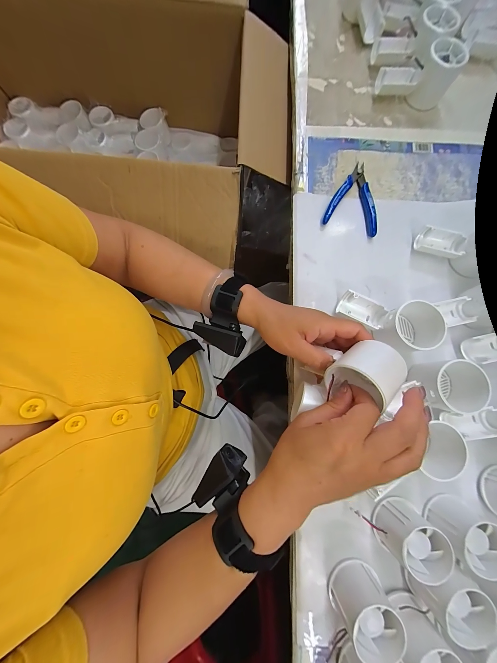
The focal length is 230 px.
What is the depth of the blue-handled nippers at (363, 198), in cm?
34.6
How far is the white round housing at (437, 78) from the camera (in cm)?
36.6
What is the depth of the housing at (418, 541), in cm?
25.0
